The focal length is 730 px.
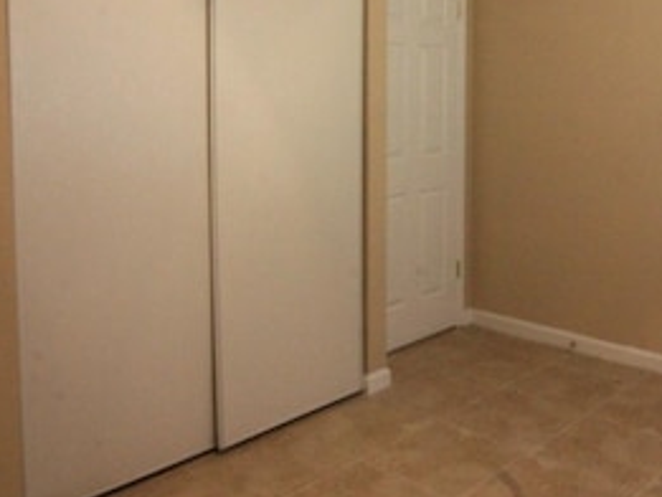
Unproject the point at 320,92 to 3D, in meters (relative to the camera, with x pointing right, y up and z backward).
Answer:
(-0.03, 0.67, -3.06)

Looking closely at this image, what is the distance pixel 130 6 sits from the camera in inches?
98.0

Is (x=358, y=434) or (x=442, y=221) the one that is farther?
(x=442, y=221)

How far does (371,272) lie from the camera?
341cm

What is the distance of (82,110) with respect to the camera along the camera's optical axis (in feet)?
8.07

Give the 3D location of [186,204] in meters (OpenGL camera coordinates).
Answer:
(-0.51, 0.18, -2.76)

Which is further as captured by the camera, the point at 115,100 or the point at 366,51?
the point at 366,51

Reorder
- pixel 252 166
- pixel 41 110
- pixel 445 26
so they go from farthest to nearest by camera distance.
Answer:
pixel 445 26, pixel 252 166, pixel 41 110

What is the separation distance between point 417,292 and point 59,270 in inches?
81.8

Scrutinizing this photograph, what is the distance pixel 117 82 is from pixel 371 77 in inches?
44.8

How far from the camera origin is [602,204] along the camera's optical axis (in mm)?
3630

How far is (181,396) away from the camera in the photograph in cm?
289

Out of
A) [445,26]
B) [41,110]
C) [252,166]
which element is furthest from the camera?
[445,26]

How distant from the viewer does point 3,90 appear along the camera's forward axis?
2.29m

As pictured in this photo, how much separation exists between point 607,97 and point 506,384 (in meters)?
1.52

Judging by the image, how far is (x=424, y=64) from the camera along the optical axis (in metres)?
3.86

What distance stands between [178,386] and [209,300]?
1.06 feet

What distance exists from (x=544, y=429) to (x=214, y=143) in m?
1.77

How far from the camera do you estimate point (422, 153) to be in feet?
12.9

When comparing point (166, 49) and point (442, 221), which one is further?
point (442, 221)

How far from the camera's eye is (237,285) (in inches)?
117

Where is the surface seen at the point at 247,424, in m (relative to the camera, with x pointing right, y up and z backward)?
(-0.31, -0.68, -3.09)

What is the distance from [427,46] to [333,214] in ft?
4.09
